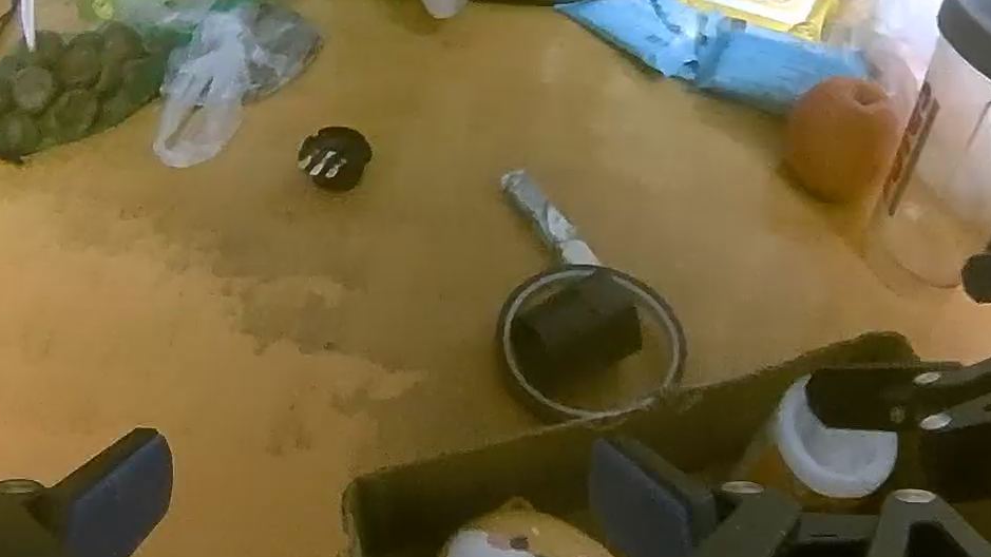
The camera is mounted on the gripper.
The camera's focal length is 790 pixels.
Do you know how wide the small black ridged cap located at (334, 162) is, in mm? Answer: about 40 mm
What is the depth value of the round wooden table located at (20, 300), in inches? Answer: about 15.5 in
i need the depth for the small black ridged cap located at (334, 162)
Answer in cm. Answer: about 43.1 cm
